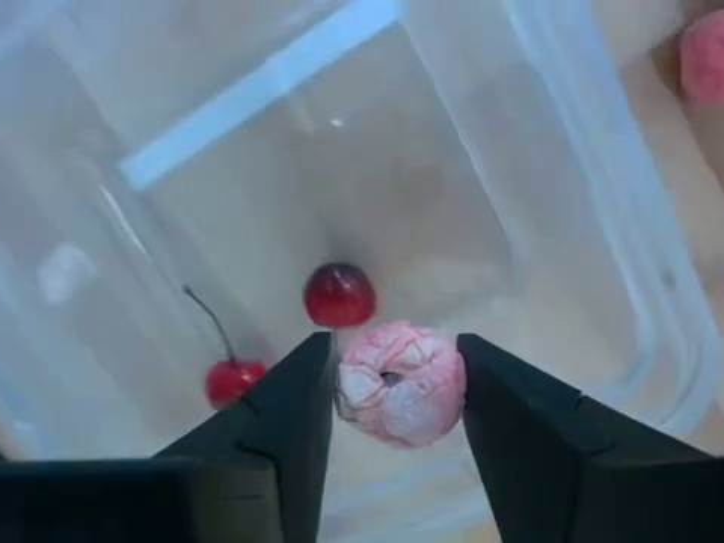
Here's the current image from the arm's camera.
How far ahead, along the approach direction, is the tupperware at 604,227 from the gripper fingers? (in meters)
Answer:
Around 0.071 meters
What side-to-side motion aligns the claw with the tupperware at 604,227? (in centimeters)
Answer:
Right: 7.5 centimeters
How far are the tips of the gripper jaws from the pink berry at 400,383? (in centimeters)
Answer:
Around 1.7 centimeters
